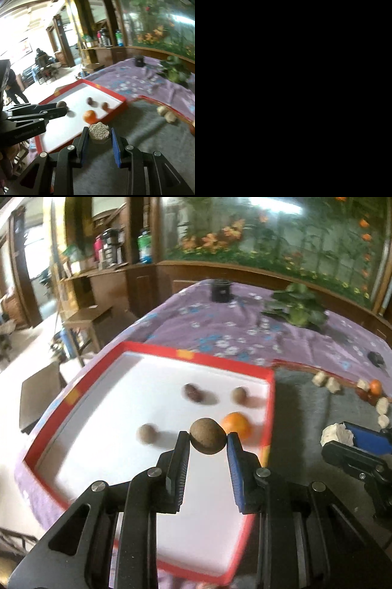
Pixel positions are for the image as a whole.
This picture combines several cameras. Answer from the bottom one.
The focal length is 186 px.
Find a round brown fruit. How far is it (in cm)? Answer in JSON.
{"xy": [207, 436], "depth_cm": 11.3}
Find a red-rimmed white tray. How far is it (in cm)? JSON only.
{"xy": [125, 389], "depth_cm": 25.2}
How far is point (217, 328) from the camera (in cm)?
39.2
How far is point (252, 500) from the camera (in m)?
0.066
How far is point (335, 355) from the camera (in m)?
0.350
